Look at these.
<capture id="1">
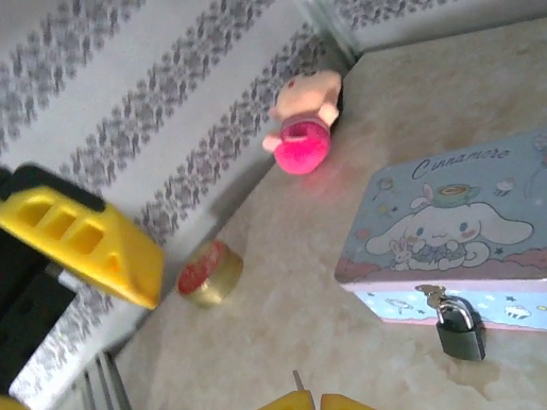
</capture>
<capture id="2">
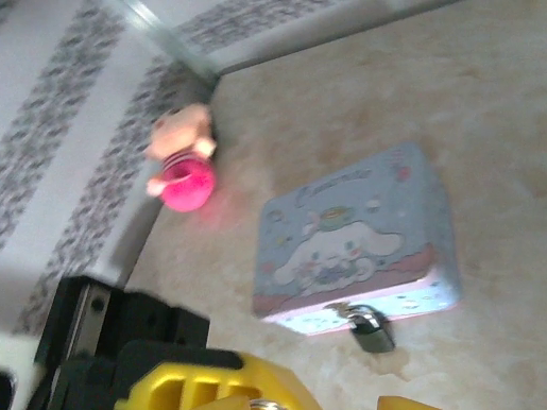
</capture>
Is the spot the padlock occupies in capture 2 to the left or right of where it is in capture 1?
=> left
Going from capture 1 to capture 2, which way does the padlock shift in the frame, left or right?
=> left
